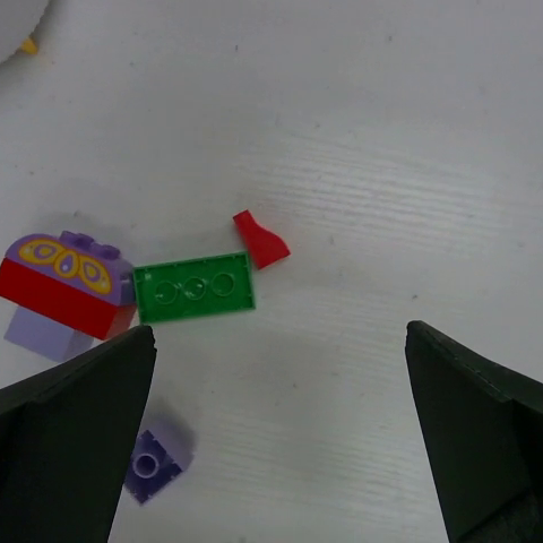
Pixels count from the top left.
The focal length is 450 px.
Q1. If a laser dot intended for the red lego at pixel (266, 248) fell on the purple brick at pixel (40, 334), would the dot be off to the right or left of where it should be?
A1. left

Q2. If the purple brick at pixel (40, 334) were slid straight up to the top edge of the photo, would it still be in the right half?
A2. no

